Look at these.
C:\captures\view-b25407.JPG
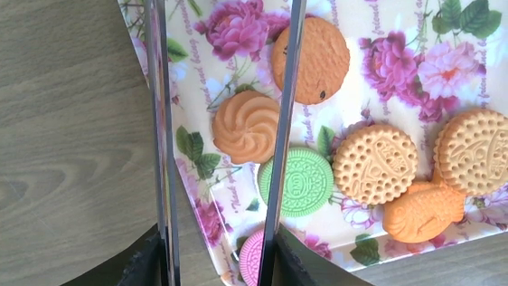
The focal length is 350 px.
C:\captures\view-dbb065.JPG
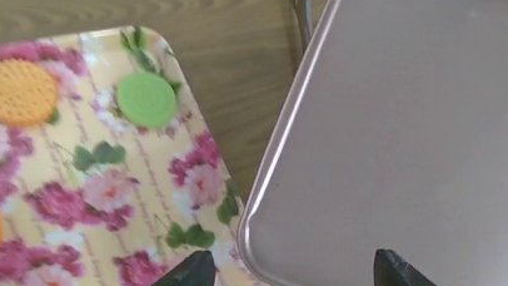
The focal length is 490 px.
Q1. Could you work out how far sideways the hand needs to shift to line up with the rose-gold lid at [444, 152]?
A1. Right: 7.5cm.

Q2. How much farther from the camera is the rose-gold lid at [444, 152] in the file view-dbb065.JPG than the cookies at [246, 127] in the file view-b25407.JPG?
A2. 5.1cm.

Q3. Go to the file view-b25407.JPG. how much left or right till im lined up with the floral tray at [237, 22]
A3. Right: 1.0cm.

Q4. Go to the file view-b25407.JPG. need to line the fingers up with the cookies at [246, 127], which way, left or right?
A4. Right.

